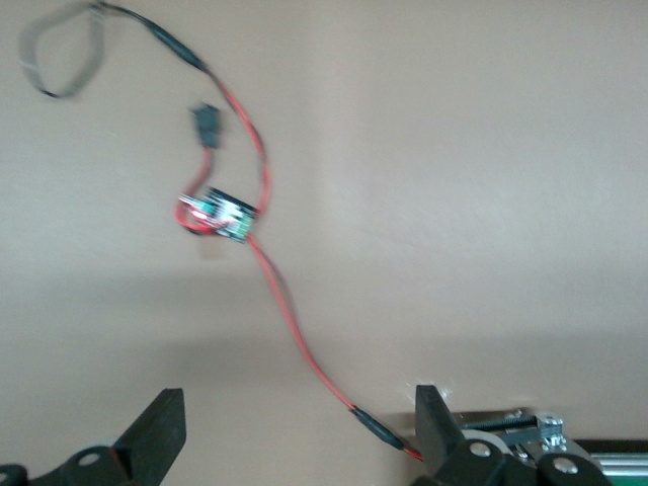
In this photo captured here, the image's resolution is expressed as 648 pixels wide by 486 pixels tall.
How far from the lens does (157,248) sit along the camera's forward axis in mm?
369

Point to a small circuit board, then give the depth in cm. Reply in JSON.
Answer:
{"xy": [219, 215], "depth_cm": 35.8}

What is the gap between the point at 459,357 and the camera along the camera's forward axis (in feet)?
1.22

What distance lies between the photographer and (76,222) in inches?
14.50

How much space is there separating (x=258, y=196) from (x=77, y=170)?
0.17m

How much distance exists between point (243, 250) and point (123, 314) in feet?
0.43

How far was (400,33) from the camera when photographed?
1.199 ft

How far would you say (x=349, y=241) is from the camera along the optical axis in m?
0.37

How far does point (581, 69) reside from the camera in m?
0.37

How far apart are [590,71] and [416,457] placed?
399 millimetres

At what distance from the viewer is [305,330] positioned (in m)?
0.37

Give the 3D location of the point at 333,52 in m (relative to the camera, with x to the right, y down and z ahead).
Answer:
(0.006, -0.183, 0.366)

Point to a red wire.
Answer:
[296, 334]

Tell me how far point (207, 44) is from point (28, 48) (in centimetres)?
16.6

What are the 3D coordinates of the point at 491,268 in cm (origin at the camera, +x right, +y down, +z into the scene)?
(15.5, 2.0, 37.0)

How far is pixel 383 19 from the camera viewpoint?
365 millimetres
